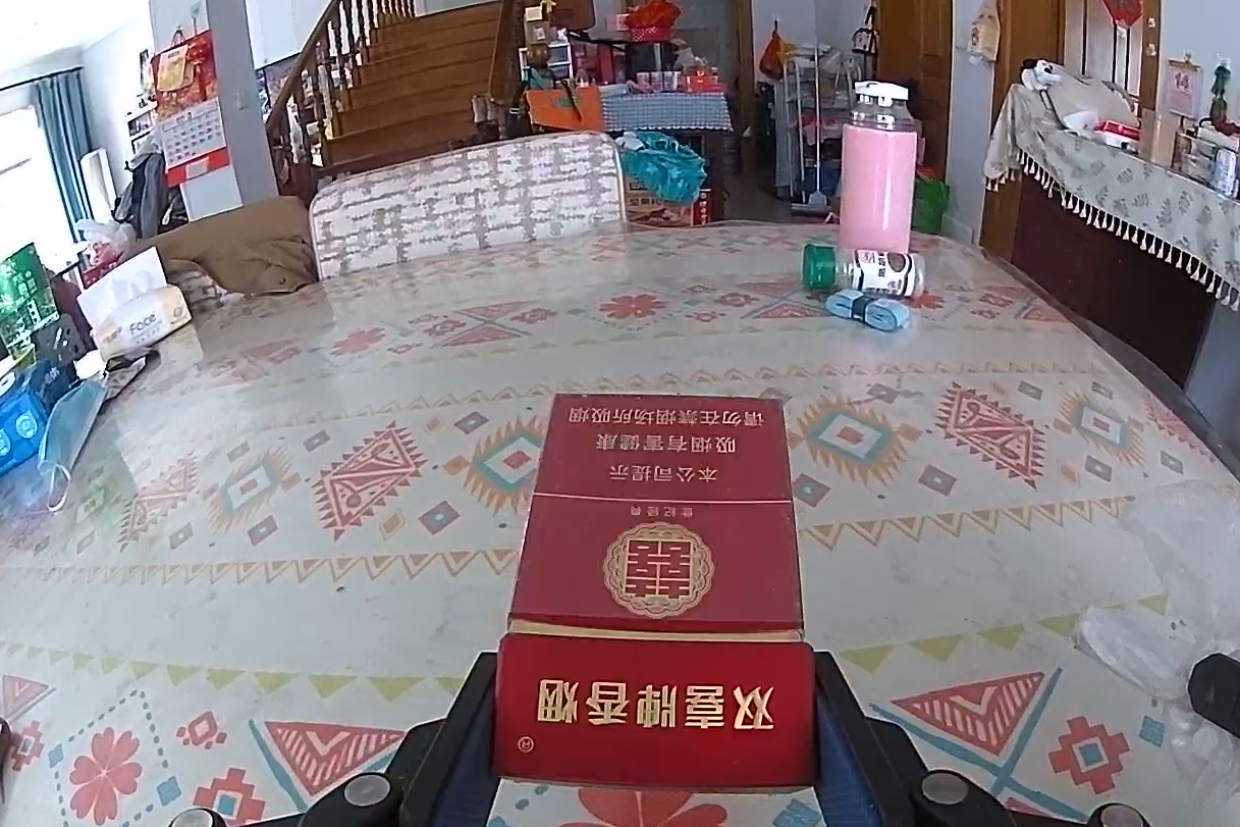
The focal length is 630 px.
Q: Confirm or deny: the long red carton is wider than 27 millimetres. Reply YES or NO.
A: YES
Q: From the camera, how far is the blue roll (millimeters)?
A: 447 millimetres
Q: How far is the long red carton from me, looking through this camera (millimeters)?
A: 122 millimetres
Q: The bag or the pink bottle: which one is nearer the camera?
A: the bag
